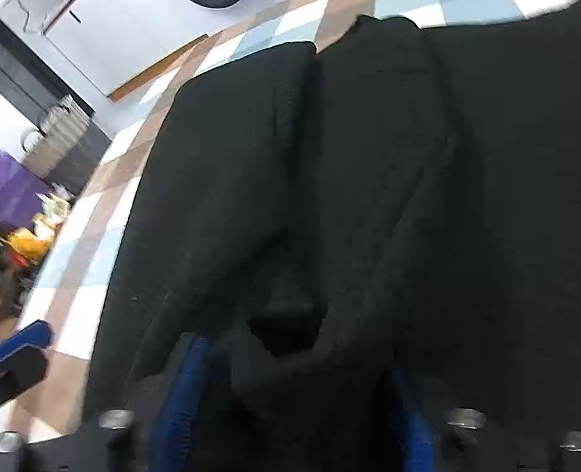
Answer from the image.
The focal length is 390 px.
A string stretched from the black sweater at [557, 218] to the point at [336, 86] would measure 15.4 centimetres.
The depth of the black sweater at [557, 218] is 12.6 centimetres.
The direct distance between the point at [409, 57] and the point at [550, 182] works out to 12.1 centimetres.
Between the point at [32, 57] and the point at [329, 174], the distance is 352.6 centimetres.
